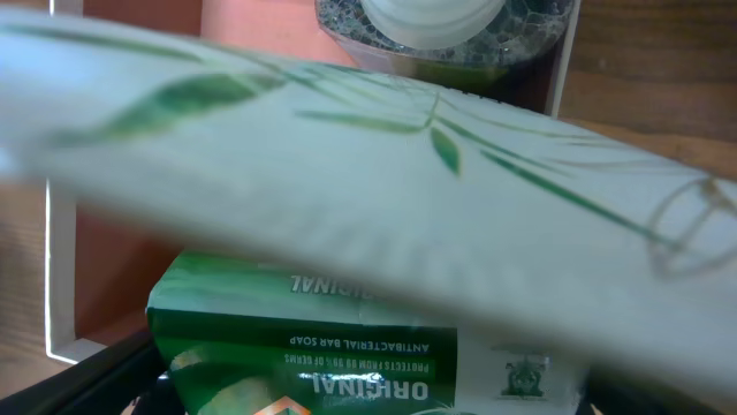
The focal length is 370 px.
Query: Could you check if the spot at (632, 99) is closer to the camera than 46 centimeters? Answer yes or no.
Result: yes
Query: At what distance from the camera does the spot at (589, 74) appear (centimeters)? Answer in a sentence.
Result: The spot at (589, 74) has a depth from the camera of 19.5 centimeters.
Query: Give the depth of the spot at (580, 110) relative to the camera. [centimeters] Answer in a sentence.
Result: The camera sees the spot at (580, 110) at a depth of 19.7 centimeters.
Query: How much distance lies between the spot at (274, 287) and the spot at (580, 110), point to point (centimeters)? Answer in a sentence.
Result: The spot at (274, 287) and the spot at (580, 110) sit about 19.4 centimeters from each other.
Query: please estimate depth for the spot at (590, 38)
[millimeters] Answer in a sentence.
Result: The estimated depth of the spot at (590, 38) from the camera is 192 millimeters.
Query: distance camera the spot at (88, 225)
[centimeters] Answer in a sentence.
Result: The distance between the lens and the spot at (88, 225) is 17.5 centimeters.
